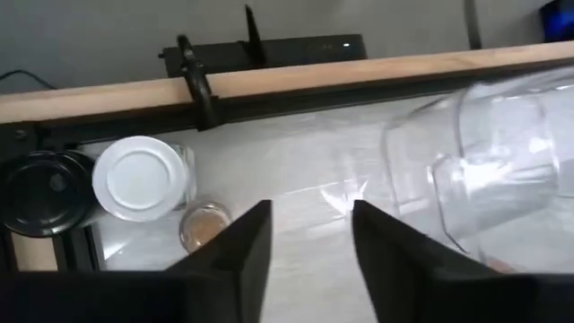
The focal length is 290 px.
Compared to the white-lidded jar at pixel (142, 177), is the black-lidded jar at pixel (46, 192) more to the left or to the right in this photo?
Left
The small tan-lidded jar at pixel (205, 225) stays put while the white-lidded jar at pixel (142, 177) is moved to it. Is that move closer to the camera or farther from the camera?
Farther
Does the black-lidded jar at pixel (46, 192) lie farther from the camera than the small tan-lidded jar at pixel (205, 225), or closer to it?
Closer
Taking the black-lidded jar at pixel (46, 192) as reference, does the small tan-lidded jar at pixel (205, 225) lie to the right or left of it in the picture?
Right
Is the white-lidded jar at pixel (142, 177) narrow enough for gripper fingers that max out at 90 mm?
Yes
